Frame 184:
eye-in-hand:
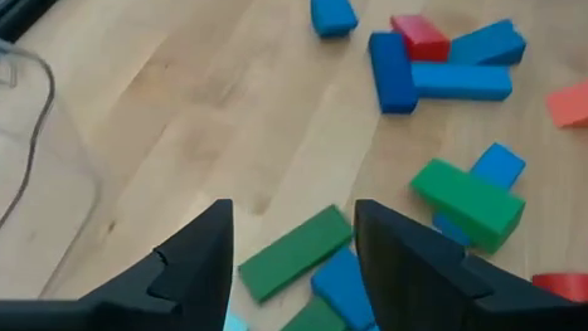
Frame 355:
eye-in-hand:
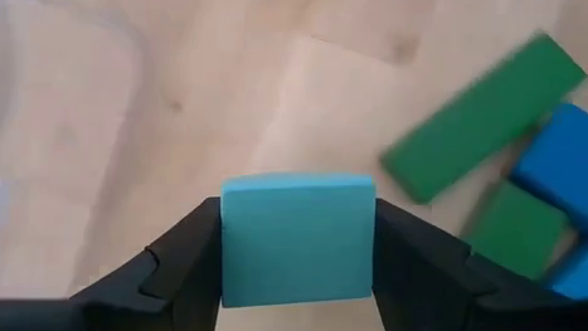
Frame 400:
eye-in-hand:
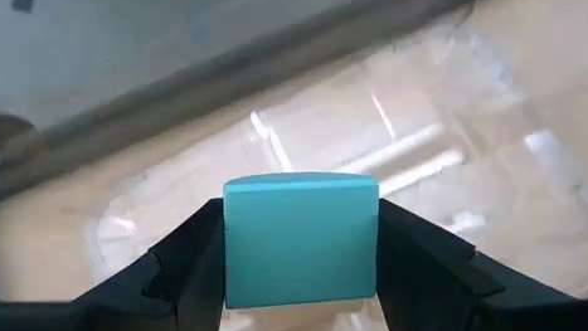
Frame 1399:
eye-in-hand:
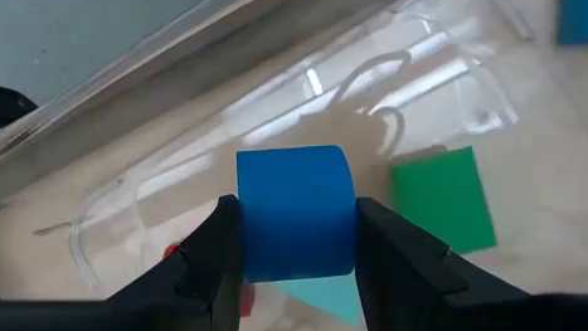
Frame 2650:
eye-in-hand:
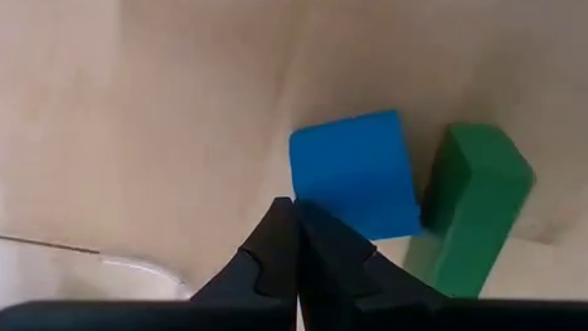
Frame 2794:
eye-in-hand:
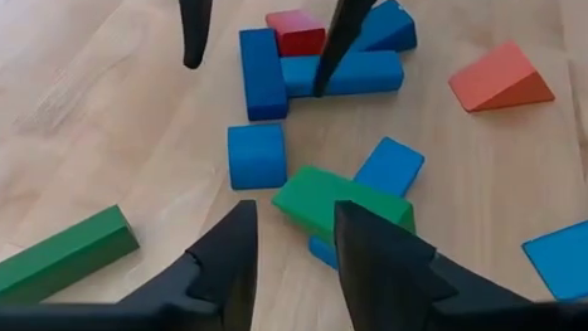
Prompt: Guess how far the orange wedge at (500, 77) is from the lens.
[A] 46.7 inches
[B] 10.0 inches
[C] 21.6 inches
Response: B

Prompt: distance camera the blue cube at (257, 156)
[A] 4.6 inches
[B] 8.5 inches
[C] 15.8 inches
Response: B

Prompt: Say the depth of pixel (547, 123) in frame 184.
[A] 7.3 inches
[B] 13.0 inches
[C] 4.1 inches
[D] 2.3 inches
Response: B

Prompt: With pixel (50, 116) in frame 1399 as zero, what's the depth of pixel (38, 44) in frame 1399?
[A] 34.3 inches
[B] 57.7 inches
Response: A

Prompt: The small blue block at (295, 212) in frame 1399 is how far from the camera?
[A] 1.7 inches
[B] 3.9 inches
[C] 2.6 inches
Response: B

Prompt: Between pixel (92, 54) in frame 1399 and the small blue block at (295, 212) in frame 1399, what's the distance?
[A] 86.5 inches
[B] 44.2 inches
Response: B

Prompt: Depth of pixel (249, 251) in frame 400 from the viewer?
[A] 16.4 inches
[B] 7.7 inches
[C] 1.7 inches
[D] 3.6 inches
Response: D

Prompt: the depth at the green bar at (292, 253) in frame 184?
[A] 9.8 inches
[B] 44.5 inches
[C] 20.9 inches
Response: A

